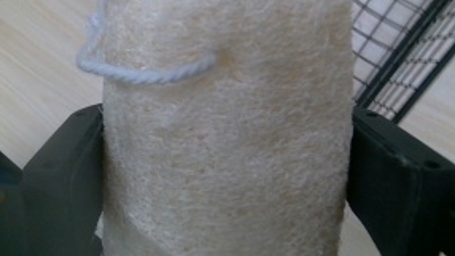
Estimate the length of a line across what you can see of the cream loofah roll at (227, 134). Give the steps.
Real size ≈ 5.5 cm
Edge pixels: (105, 137), (350, 133)
Size in pixels = sqrt((350 - 105)^2 + (137 - 133)^2) = 245 px
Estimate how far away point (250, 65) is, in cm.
6.5
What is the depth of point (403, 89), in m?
0.20
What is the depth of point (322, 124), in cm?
7.1
